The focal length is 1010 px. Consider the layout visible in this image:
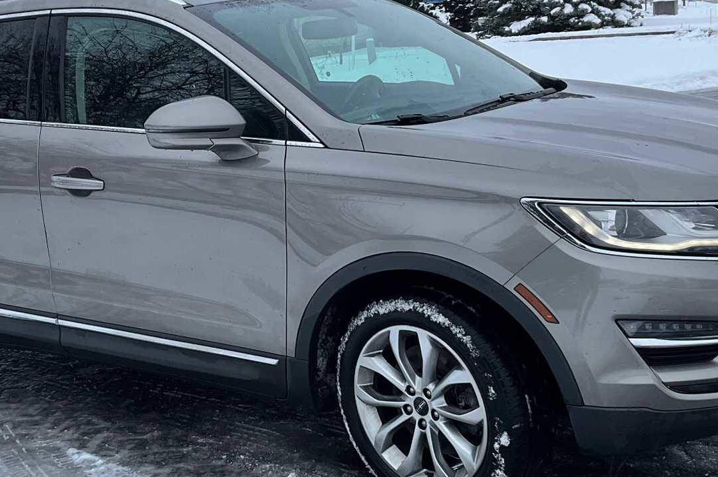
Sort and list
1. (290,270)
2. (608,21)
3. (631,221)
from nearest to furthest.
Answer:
(631,221) < (290,270) < (608,21)

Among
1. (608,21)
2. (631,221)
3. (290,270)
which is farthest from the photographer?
(608,21)

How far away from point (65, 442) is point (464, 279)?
203 cm

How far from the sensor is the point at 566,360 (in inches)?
121

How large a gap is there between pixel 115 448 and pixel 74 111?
54.6 inches

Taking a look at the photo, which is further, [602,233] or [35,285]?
[35,285]

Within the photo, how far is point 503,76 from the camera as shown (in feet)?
14.4

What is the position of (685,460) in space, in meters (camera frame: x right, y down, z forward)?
(1.20, 0.82, 3.81)

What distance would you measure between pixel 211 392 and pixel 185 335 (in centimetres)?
100

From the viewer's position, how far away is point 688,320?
2.95 m

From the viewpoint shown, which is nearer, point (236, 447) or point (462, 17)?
point (236, 447)

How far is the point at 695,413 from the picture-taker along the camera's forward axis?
9.92 feet

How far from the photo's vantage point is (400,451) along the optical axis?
3.52 meters

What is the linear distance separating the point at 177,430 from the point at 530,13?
1373 inches

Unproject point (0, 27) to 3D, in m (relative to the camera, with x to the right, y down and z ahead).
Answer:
(-1.59, -0.93, 4.39)

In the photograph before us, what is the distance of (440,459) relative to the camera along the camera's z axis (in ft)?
11.1

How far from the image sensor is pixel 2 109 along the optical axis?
4.27 metres

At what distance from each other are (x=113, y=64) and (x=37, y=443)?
1.61 m

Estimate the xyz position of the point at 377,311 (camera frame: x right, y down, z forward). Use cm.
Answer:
(6, 24, 336)

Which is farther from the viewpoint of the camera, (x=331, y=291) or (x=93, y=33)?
(x=93, y=33)

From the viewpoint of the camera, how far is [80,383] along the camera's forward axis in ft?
16.3

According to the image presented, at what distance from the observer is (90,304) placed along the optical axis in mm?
4040

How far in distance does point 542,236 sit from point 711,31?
29745mm
